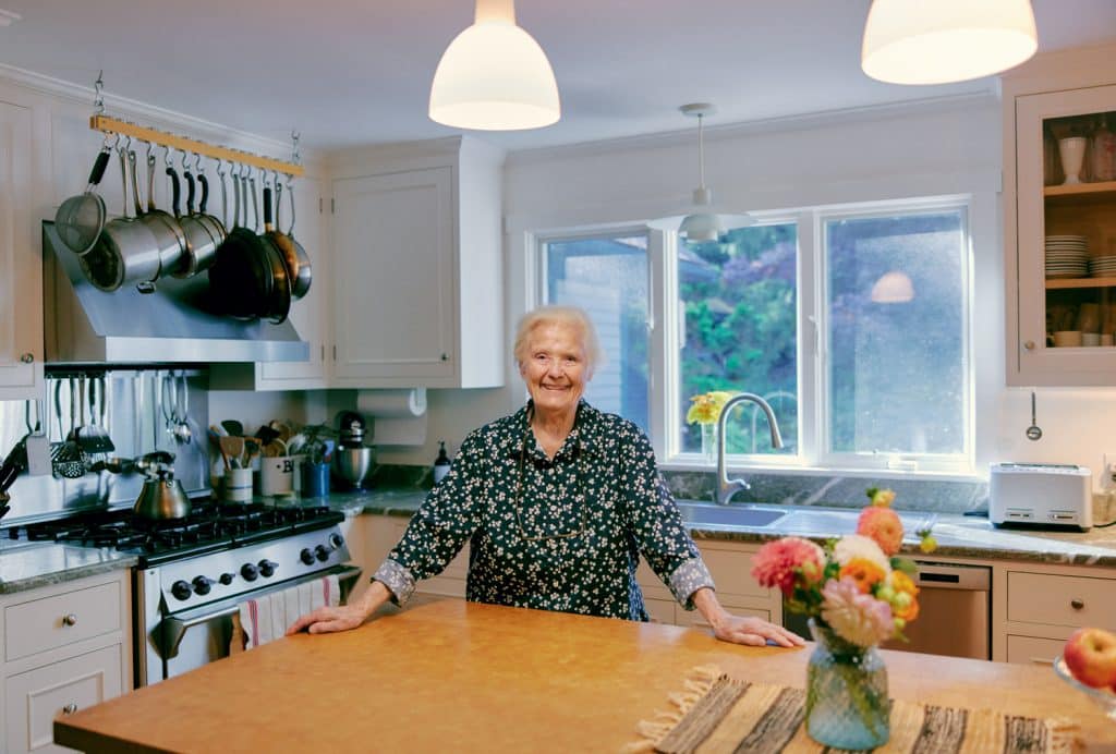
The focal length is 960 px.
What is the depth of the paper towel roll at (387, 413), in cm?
427.7
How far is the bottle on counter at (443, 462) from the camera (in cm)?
410.2
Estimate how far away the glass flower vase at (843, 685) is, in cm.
131.6
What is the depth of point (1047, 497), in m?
2.97
